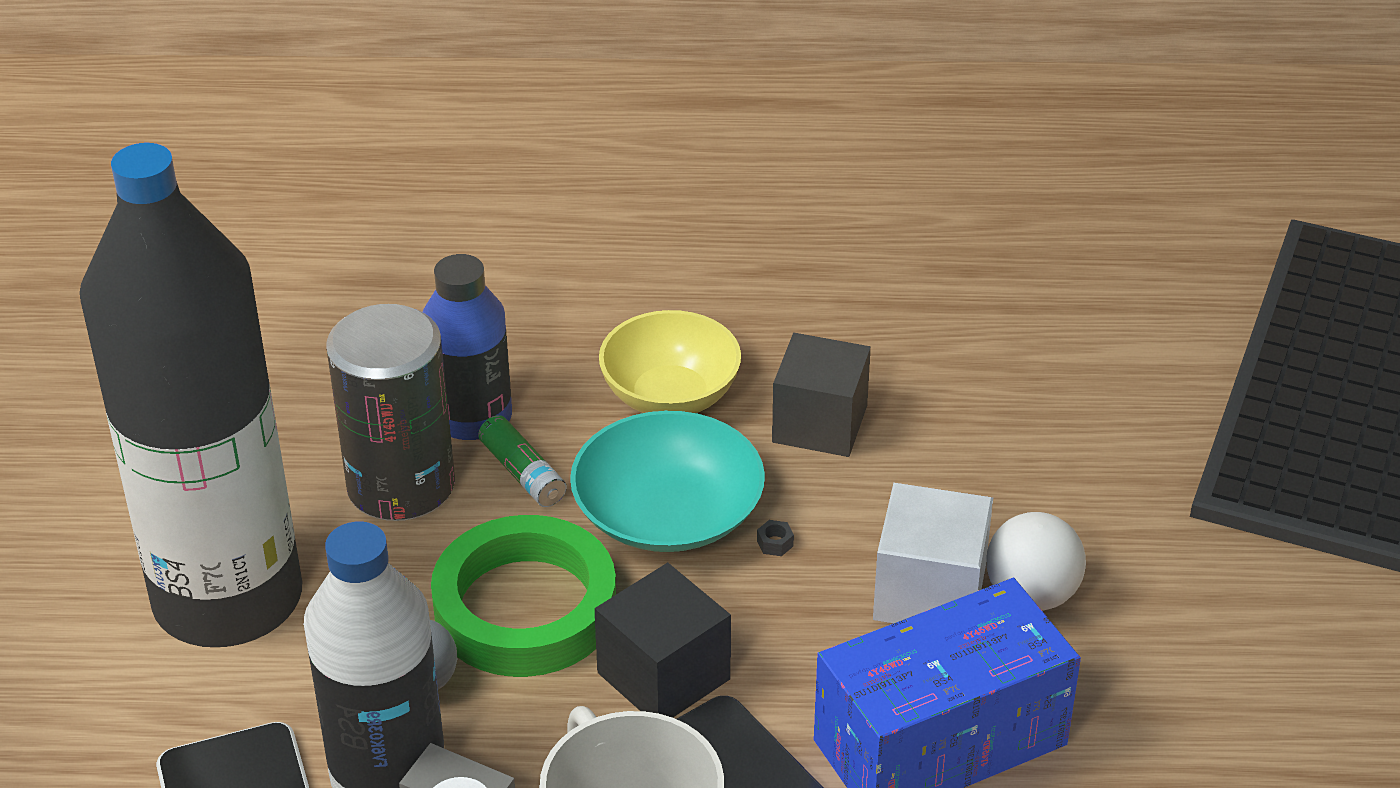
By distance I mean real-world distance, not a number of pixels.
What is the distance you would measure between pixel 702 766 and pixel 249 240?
2.059 ft

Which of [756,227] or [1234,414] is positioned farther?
[756,227]

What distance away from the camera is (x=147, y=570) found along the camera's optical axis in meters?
1.33

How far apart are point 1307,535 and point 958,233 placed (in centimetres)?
35.6

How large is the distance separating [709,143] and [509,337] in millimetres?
254

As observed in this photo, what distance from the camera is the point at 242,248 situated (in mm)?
1626

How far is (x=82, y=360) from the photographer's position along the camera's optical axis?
153.9 cm

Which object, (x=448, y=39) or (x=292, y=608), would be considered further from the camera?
(x=448, y=39)

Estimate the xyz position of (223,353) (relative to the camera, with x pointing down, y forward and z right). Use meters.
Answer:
(-0.021, 1.221, -0.246)

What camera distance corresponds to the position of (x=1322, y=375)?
1501 mm

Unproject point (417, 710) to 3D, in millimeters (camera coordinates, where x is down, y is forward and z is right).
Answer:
(163, 1221, -146)

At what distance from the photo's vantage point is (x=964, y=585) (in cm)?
132.9

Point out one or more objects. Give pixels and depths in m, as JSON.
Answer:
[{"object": "box", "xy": [947, 694], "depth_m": 1.228}, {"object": "nut", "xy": [775, 531], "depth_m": 1.414}]

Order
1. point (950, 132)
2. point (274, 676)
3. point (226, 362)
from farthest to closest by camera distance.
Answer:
point (950, 132) → point (274, 676) → point (226, 362)

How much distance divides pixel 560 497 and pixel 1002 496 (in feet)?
0.88

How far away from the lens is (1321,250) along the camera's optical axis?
159.8cm

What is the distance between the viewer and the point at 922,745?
1229 millimetres

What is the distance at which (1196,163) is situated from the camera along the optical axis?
169.5 centimetres
